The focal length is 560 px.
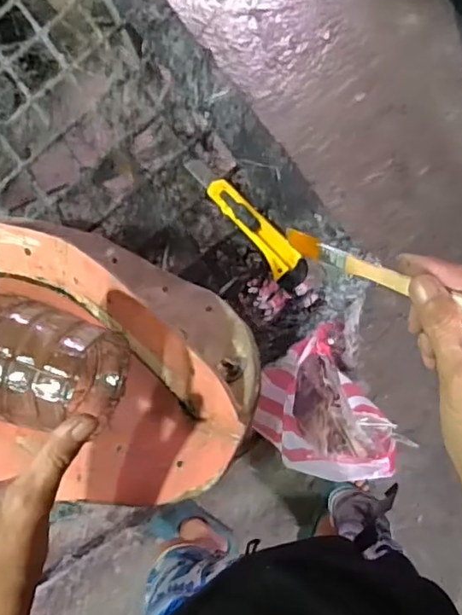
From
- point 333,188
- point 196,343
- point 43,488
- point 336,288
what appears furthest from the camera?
point 333,188

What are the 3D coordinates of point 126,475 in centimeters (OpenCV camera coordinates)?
(-7.7, 12.6, 41.1)

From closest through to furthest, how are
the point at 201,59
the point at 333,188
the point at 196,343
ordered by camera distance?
the point at 196,343
the point at 201,59
the point at 333,188

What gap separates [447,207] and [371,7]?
633mm

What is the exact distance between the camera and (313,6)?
1657 millimetres

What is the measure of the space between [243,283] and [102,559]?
108.4cm

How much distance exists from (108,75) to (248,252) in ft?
0.871

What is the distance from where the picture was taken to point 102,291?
444mm

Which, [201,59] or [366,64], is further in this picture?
[366,64]

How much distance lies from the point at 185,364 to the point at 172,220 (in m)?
0.323

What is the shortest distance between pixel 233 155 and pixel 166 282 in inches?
8.32

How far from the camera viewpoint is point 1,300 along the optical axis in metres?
0.349

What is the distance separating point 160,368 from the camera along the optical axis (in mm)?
416

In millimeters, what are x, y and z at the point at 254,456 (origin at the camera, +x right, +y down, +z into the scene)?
(58, 381, 1371)

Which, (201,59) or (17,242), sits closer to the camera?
(17,242)

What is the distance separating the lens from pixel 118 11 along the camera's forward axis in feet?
2.350

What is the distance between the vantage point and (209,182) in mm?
654

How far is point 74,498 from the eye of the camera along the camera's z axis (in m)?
0.431

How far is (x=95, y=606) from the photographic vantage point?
1394 millimetres

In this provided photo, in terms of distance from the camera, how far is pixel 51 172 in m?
0.723

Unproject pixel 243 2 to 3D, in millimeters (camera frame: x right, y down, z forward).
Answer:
(47, -818, 1692)

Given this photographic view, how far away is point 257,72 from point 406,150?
467 millimetres

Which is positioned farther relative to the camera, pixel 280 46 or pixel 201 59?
pixel 280 46
